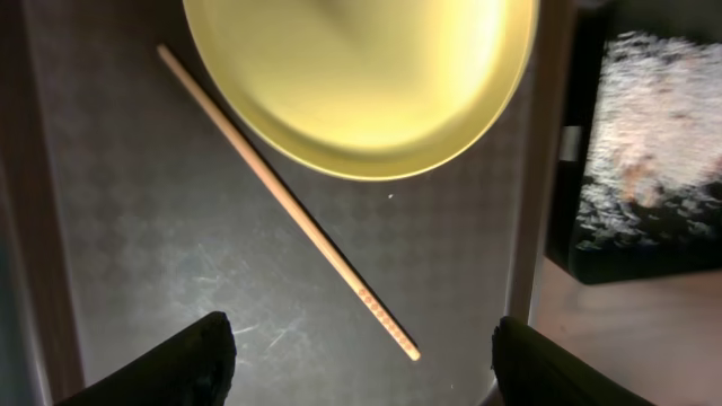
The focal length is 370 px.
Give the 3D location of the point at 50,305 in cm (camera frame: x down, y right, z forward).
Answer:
(5.0, -15.5, 17.9)

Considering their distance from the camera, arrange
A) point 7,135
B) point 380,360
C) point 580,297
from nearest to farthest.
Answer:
point 7,135 < point 380,360 < point 580,297

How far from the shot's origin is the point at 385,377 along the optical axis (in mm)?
257

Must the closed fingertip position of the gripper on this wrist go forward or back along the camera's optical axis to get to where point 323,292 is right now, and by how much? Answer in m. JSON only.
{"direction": "forward", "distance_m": 0.132}

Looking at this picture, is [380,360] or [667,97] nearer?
[380,360]

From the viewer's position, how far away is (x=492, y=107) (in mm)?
223

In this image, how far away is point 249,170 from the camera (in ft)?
0.65

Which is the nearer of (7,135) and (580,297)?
(7,135)

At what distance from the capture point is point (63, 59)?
163 millimetres

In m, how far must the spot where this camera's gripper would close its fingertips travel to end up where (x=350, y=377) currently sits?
0.17

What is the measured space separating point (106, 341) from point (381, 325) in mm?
159

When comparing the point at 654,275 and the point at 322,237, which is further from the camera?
the point at 654,275

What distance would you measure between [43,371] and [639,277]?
1.234ft

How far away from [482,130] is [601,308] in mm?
219

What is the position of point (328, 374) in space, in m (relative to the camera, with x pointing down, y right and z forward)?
(0.114, -0.023, 0.242)

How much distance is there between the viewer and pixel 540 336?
80mm

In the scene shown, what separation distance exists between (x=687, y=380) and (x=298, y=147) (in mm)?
479

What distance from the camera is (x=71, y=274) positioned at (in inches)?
7.18

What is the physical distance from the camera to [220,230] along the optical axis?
201mm

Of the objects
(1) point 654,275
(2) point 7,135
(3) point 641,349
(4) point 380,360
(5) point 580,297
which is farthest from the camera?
(3) point 641,349

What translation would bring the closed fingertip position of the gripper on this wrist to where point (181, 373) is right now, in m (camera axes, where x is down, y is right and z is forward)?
(0.000, -0.035, -0.023)

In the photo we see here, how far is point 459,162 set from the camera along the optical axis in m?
0.24

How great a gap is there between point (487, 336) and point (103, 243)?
26.0 centimetres

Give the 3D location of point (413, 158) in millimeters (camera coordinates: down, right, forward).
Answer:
(-27, 29, 216)

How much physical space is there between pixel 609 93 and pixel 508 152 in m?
0.10

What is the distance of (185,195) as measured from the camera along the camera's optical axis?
191 mm

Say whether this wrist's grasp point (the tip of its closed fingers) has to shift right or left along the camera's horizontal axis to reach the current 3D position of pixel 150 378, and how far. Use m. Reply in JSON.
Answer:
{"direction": "left", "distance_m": 0.036}
